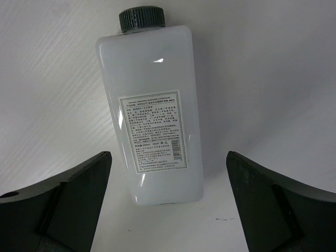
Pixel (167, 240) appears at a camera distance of 29.4 centimeters.
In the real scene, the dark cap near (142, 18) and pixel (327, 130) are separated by 22.3 centimeters, point to point.
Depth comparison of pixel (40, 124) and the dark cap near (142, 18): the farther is pixel (40, 124).
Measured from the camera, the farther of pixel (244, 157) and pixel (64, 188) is pixel (244, 157).
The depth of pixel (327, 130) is 22.3 centimeters.
